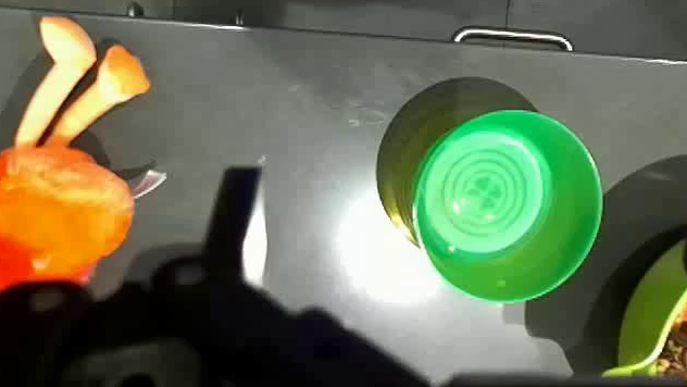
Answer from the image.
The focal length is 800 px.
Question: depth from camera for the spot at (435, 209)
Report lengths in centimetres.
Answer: It's about 51.9 centimetres away.

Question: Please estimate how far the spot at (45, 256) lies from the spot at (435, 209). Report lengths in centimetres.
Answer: That's roughly 23.8 centimetres.

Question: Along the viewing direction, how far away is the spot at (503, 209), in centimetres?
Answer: Somewhere near 53.0 centimetres.

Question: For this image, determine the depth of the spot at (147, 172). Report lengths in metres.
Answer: The camera is 0.491 metres from the spot at (147, 172).

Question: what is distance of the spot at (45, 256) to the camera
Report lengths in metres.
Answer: Its depth is about 0.415 metres.

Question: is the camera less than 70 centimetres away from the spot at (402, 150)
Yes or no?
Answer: Yes

